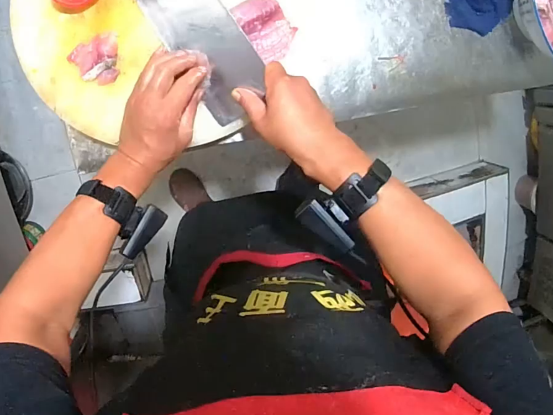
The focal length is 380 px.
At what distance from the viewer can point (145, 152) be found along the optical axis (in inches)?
15.78

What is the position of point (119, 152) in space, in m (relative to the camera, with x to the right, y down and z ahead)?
(-0.179, -0.063, 0.406)

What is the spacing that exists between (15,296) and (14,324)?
26mm

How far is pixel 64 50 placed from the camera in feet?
1.334

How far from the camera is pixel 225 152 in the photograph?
1486mm

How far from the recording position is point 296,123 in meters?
0.379

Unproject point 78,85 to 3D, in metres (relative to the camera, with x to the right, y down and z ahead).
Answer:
(-0.250, -0.157, 0.421)

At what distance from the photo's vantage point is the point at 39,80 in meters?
0.404

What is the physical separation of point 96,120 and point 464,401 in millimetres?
495

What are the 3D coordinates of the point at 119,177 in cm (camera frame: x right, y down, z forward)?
(-17.1, -3.2, 39.0)

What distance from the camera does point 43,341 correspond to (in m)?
0.270

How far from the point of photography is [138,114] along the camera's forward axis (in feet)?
1.281

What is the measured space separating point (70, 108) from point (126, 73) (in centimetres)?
8.9

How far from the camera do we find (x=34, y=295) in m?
0.278

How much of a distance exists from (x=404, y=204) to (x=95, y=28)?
426mm

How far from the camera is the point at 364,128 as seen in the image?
1.440 metres
